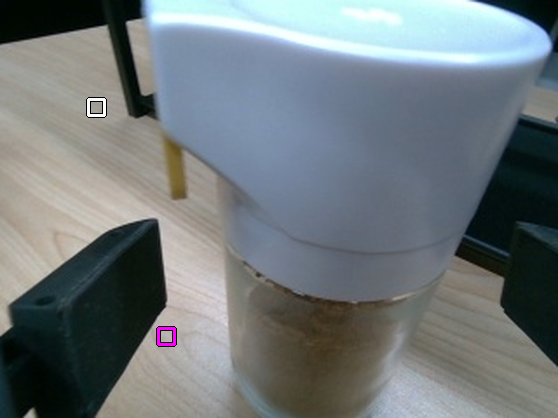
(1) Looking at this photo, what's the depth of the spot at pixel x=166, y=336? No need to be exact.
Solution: approximately 106 mm
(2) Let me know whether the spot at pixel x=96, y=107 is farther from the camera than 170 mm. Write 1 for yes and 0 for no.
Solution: 1
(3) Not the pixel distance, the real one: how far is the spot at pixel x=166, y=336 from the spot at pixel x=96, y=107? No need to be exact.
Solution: approximately 156 mm
